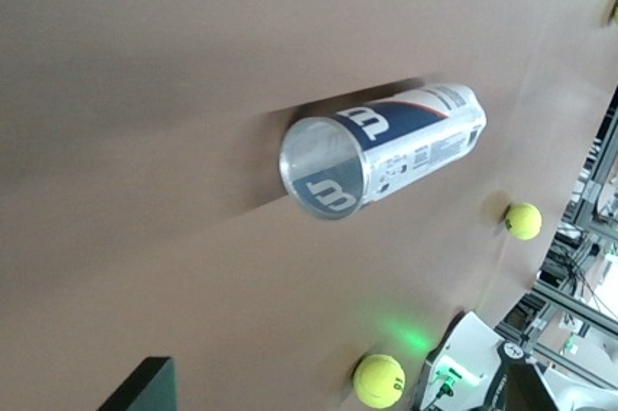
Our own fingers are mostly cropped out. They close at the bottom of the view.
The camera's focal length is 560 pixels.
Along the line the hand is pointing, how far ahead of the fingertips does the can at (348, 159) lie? About 9.3 inches
